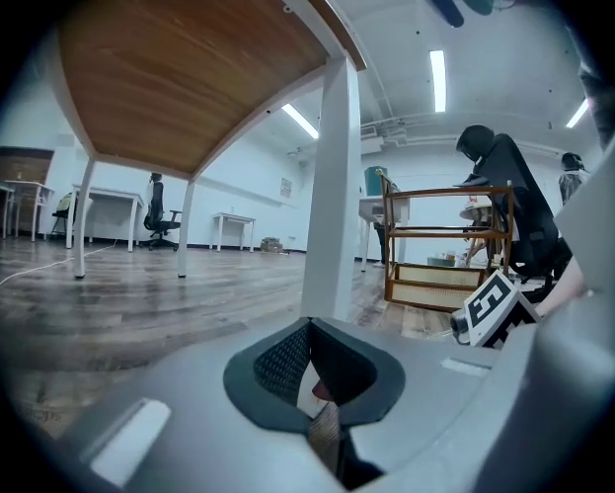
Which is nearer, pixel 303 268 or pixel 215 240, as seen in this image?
pixel 303 268

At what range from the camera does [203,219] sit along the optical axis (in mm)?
2679

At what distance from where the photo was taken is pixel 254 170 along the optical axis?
3372 mm

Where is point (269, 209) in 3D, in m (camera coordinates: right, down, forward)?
(-1.040, -1.015, 4.001)

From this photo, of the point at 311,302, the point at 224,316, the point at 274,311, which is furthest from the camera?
the point at 274,311

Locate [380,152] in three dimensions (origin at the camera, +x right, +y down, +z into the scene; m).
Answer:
(1.890, -2.437, 3.257)

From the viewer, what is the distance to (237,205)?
10.603 ft

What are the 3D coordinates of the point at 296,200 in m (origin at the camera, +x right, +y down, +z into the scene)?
(-0.354, -1.510, 4.702)

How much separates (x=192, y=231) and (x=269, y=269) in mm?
2176

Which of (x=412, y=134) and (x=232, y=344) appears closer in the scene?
(x=232, y=344)

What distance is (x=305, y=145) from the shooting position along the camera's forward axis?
143.55 inches

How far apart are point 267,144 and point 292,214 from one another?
219.9cm

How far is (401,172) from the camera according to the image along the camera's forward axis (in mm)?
2984

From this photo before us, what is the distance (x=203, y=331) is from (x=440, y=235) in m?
1.027

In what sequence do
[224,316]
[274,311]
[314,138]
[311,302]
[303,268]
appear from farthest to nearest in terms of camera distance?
[314,138] > [303,268] > [274,311] > [224,316] > [311,302]

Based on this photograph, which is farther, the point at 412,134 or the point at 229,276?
the point at 412,134

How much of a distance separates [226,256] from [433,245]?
3923mm

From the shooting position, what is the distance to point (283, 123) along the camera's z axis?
3.077 metres

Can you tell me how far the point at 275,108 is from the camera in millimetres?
320

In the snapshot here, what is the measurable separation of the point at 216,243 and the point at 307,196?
2983mm

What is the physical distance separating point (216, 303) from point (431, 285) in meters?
1.056

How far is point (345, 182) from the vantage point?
166 millimetres

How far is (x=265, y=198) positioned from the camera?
3.794m
